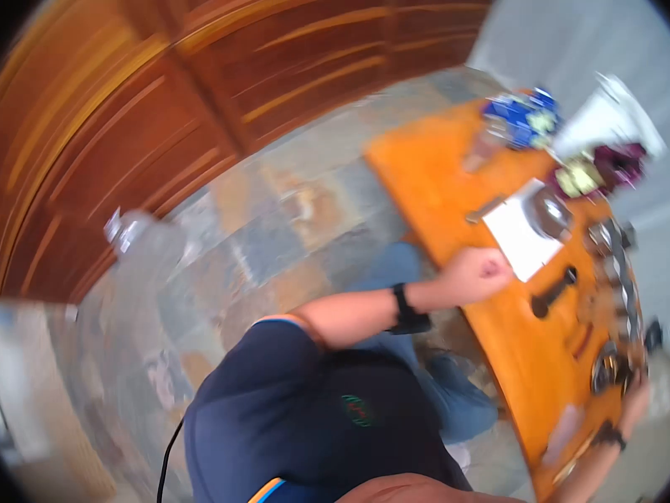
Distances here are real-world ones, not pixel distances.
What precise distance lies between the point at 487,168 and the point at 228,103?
3.516 feet

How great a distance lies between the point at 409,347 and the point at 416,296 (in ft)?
0.888

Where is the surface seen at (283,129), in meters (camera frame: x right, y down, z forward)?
(-0.274, -0.640, 1.238)

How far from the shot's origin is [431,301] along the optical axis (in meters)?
0.344

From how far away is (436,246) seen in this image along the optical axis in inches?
16.11

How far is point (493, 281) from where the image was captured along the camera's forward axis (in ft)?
1.058

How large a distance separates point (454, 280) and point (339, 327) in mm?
180

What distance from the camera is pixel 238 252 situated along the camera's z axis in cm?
118.8

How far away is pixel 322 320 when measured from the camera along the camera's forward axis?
0.367 metres

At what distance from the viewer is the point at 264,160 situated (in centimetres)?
121.1

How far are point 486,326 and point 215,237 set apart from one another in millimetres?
1189

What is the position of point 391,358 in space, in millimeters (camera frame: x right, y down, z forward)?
(115, 220, 491)

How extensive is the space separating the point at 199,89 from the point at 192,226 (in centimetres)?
67.7

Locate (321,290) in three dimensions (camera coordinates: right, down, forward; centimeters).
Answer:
(-6.1, 17.0, 113.1)

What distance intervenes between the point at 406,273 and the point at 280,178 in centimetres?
76.7

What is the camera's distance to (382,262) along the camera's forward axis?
2.949 feet

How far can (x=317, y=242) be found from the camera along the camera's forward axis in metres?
1.182

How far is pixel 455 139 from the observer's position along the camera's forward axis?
0.429m
